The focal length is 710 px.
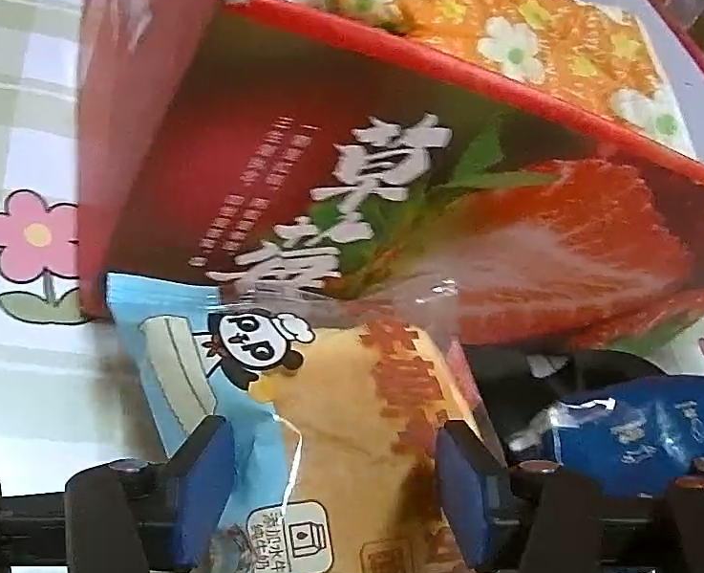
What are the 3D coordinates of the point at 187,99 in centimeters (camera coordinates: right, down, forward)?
(-3.7, -4.2, 15.4)

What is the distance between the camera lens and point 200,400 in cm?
15.4

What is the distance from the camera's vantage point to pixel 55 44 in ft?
0.928

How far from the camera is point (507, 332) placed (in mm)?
288

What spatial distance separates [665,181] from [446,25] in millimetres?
119

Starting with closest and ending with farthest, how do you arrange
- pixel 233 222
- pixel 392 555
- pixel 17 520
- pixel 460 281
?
pixel 17 520 → pixel 392 555 → pixel 233 222 → pixel 460 281

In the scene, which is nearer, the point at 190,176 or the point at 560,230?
the point at 190,176

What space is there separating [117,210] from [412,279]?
0.099 m

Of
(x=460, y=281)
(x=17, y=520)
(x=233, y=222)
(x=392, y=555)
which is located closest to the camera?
(x=17, y=520)

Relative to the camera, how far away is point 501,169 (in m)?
0.197

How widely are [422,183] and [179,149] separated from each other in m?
0.068

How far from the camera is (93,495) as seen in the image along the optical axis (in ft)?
0.293

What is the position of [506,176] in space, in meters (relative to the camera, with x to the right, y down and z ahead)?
(0.044, -0.031, 0.200)

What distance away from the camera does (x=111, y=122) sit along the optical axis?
0.205m

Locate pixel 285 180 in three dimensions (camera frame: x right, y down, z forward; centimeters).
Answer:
(-1.7, -2.7, 18.3)

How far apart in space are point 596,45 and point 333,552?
0.906 ft

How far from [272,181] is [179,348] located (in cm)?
5.1

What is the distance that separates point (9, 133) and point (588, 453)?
241 millimetres

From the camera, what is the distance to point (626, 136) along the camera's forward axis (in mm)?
198

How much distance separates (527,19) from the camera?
12.32 inches

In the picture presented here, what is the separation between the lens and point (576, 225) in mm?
230

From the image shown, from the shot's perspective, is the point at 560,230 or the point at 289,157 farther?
the point at 560,230

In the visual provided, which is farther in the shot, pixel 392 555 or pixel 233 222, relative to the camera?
pixel 233 222
